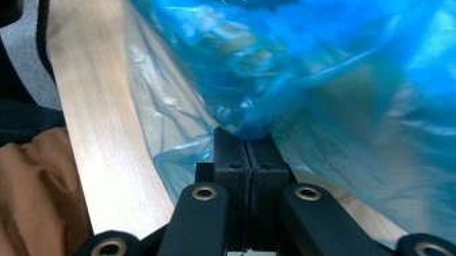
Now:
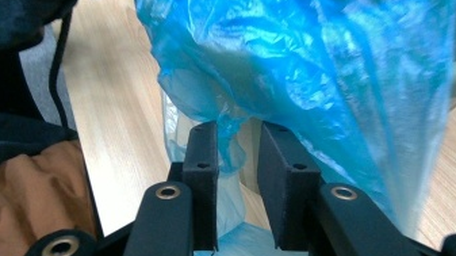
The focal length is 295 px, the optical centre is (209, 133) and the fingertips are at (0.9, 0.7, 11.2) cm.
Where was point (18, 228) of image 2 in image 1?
[1, 230]
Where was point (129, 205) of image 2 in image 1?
[122, 204]
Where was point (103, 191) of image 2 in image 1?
[94, 188]
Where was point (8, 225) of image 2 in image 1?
out of view
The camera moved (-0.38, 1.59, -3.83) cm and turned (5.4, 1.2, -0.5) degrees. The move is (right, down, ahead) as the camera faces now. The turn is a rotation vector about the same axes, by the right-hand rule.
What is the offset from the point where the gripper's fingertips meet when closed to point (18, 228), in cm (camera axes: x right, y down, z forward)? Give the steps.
Same point in image 1: (1, 230)
Lens distortion: small
Without the rotation = (1, 230) rotated by (-5.4, -1.2, 0.5) degrees = (-17, 262)
Disparity in x = -17 - 18 = -35 px
Pixels from centre = -17 - 209 = -226 px
Depth = (focal length * move right - pixels from centre * move ahead) / disparity = (295 * (-0.38) - (-226) * (-3.83)) / (-35) = (-112.1 - 865.58) / (-35) = -977.68 / (-35) = 27.9 cm
Right of the camera ~ -18.3 cm
Down from the camera ~ 9.0 cm
From the fingertips = (right, down, depth) - fingertips = (-18.3, 9.0, 27.9) - (0.9, 0.7, 11.2) = (-19.2, 8.3, 16.7) cm
Between the fingers? no
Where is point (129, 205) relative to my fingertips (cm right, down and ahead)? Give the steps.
Same point in image 1: (122, 204)
Lens distortion: small
Without the rotation = (122, 204) rotated by (-5.4, -1.2, 0.5) degrees = (112, 234)
Disparity in y = 234 - 205 = 29 px
Pixels from centre = 234 - 133 = 101 px
Depth = (focal length * move down - pixels from centre * move ahead) / disparity = (295 * 1.59 - 101 * (-3.83)) / 29 = (469.05 - (-386.83)) / 29 = 855.88 / 29 = 29.5 cm
Right of the camera = (x - centre x) * depth / focal length = (129 - 209) * 29.5 / 295 = -8.0 cm
Down from the camera = (y - centre y) * depth / focal length = (205 - 133) * 29.5 / 295 = 7.2 cm
From the fingertips = (right, down, depth) - fingertips = (-8.0, 7.2, 29.5) - (0.9, 0.7, 11.2) = (-8.9, 6.5, 18.3) cm
Between the fingers? no
